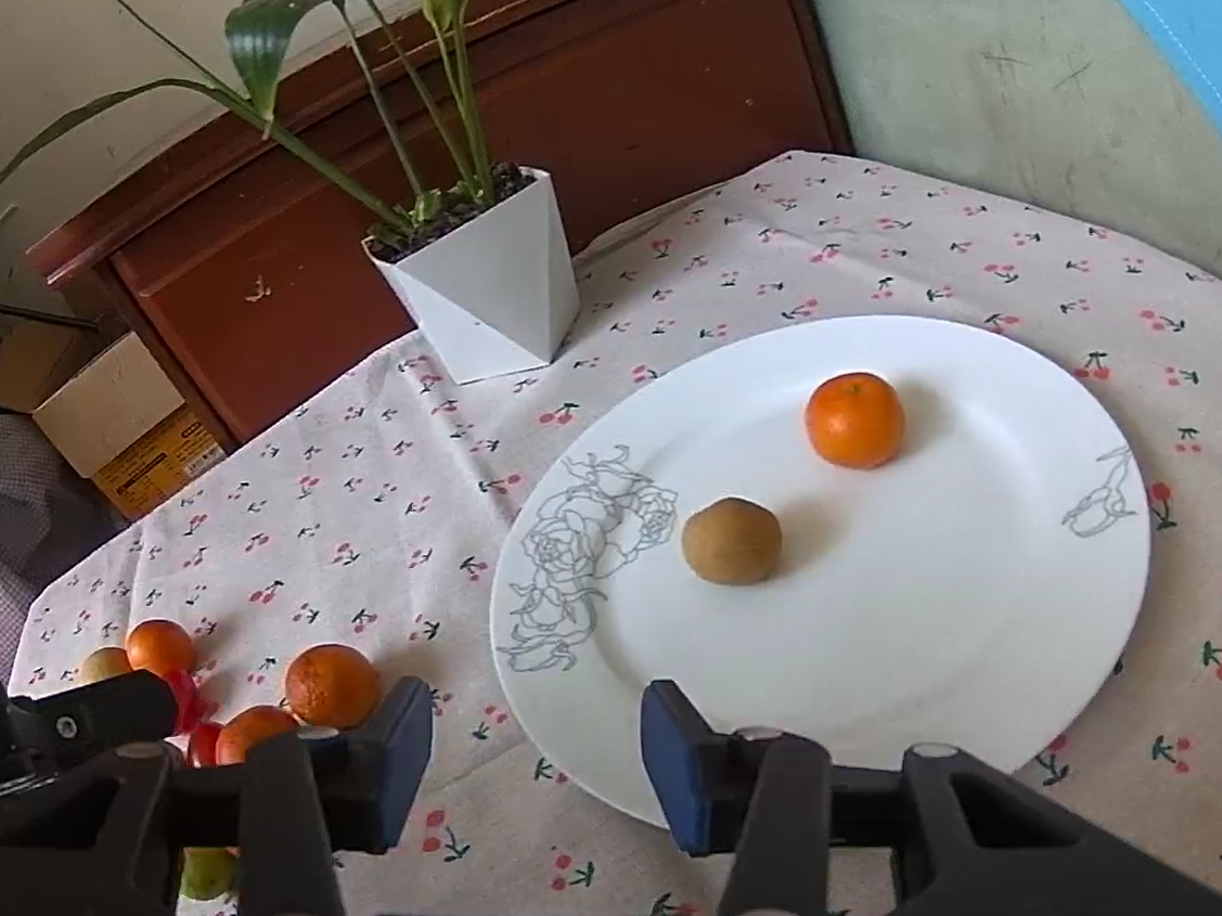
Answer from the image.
Q1. Now determine: the orange seen at (856, 422) or the white plate seen at (952, 593), which is farther from the camera?
A1. the orange

Q2. Teleop here, how wide is the brown fruit seen at (730, 544) so I can set the jaws?
A2. 0.030 meters

